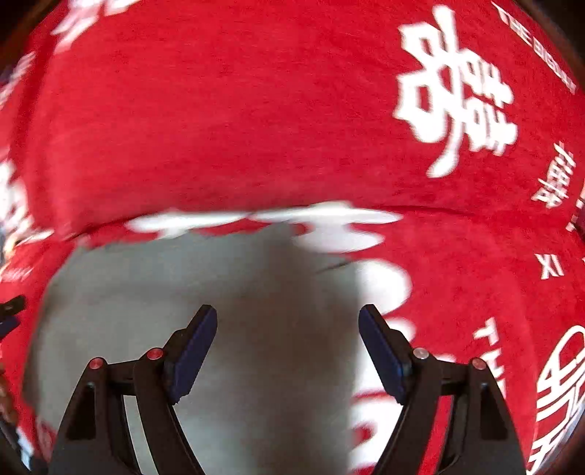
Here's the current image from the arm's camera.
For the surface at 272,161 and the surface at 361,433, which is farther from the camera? the surface at 272,161
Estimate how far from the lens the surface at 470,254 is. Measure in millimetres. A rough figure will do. approximately 215 millimetres
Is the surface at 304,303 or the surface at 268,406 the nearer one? the surface at 268,406
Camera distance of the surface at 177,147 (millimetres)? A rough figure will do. approximately 176 millimetres
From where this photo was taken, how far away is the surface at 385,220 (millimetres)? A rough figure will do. approximately 250 millimetres
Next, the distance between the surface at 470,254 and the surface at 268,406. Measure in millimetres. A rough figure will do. approximately 279 millimetres
